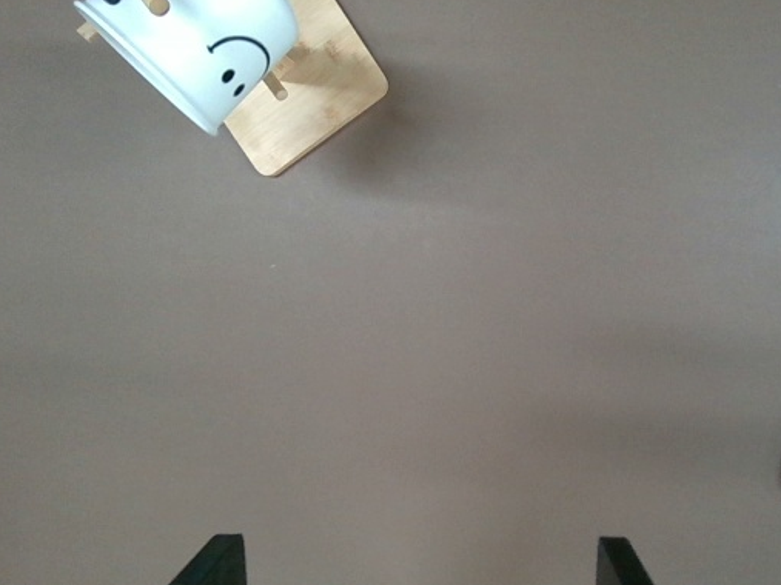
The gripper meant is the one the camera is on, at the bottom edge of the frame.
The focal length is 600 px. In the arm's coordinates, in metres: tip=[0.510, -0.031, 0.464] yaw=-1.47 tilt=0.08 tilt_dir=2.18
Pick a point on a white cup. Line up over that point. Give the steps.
White cup: pixel (227, 30)
Spot straight below the gripper: (483, 345)
Error right in the picture ≈ -0.127 m
Error up in the picture ≈ 0.215 m
Picture right, in the arm's axes = (cos(yaw), sin(yaw)) = (cos(-1.47), sin(-1.47)) = (0.101, -0.995)
Picture up, in the arm's axes = (-sin(yaw), cos(yaw)) = (0.995, 0.101)
Move = error right × picture right + error up × picture up = -0.127 × (0.101, -0.995) + 0.215 × (0.995, 0.101) = (0.201, 0.148) m
Goal = tip + move = (0.510, -0.031) + (0.201, 0.148) = (0.711, 0.117) m
Length of the move = √(0.201² + 0.148²) = 0.250 m
Already lined up (within 0.02 m)? 0.250 ≥ 0.02, so no
